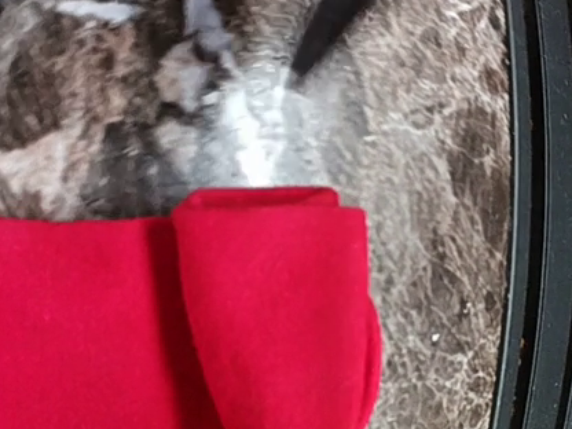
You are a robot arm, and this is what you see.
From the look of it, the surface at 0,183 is eight centimetres from the camera.
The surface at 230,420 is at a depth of eight centimetres.
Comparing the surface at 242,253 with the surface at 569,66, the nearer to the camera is the surface at 242,253.
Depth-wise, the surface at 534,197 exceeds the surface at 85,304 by six centimetres.
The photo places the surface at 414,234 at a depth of twelve centimetres.
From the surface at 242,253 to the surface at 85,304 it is three centimetres.
